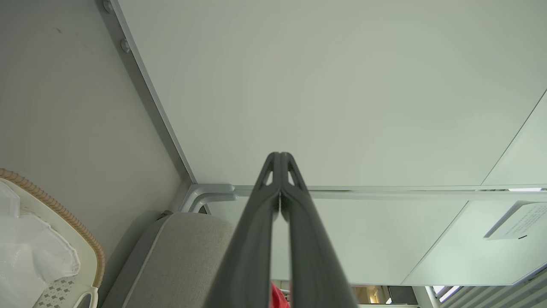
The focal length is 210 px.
The spot at (x=299, y=81) — depth? Say it as you would aloud. Answer: Fifty-seven centimetres.
Find the distance between the spot at (x=212, y=44) and the camera. Say it as you would aloud. Answer: Fifty-three centimetres.
Judging by depth only, is the spot at (x=140, y=84) nearer to the viewer than the spot at (x=74, y=21)? True or false? Answer: False.
What's the depth to the spot at (x=100, y=222)? Say it as you would aloud. Answer: Fifty-two centimetres.
How far off is the spot at (x=84, y=76) from whoever took this picture? Say it as you would aloud. Answer: Forty-eight centimetres.
What depth does the camera see the spot at (x=371, y=65) at? Say it as you would aloud. Answer: Fifty-two centimetres.
